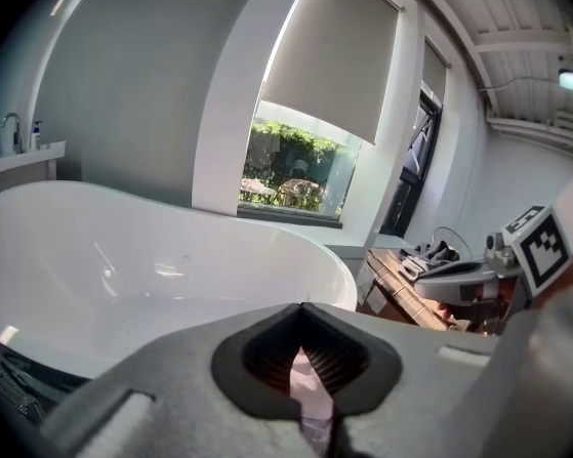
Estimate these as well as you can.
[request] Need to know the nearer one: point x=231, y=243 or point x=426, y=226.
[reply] point x=231, y=243
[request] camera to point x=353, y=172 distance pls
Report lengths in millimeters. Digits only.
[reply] 1097
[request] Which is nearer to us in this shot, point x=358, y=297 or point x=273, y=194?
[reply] point x=358, y=297
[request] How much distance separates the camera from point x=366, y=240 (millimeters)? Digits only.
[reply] 934
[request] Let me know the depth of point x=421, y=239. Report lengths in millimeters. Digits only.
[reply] 1198
